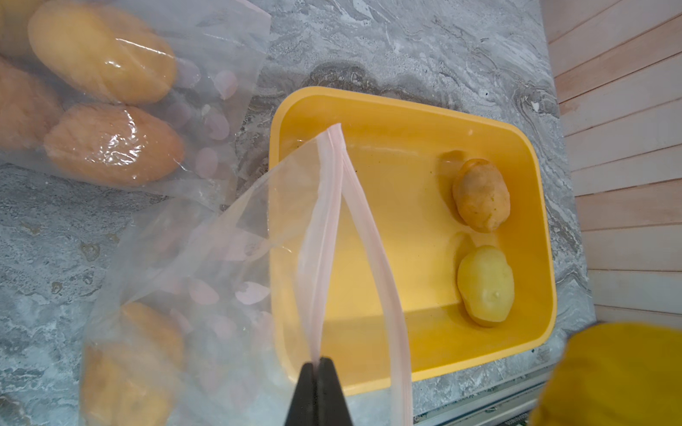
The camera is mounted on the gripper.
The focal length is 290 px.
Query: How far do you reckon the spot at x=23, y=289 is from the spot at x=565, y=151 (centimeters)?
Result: 75.4 cm
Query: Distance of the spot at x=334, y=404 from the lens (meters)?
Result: 0.074 m
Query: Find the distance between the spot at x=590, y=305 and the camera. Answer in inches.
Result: 21.1 in
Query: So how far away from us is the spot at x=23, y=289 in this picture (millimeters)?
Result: 199 mm
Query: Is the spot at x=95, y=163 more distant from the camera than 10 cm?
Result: yep
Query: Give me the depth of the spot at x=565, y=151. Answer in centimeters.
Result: 56.0 cm
